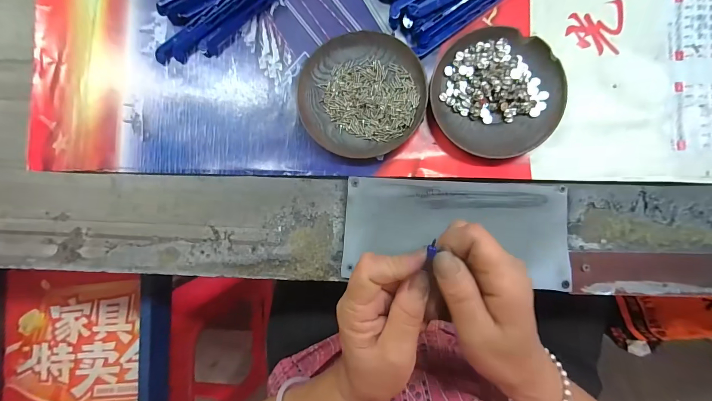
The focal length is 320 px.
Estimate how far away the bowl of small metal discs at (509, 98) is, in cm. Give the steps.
Endpoints: (428, 92), (567, 92)
Actual size ≈ 12.6 cm
Apparent size = 567 - 428 = 139 px
Depth = focal length × actual size / apparent size = 320 × 12.6 / 139 = 29.0 cm
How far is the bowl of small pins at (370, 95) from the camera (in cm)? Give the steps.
Endpoints: (296, 95), (428, 95)
Actual size ≈ 12.4 cm
Apparent size = 428 - 296 = 132 px
Depth = focal length × actual size / apparent size = 320 × 12.4 / 132 = 30.1 cm
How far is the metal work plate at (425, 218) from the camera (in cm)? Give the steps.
Endpoints: (344, 228), (567, 239)
Actual size ≈ 20.3 cm
Apparent size = √((567 - 344)² + (239 - 228)²) = 223 px
Depth = focal length × actual size / apparent size = 320 × 20.3 / 223 = 29.1 cm
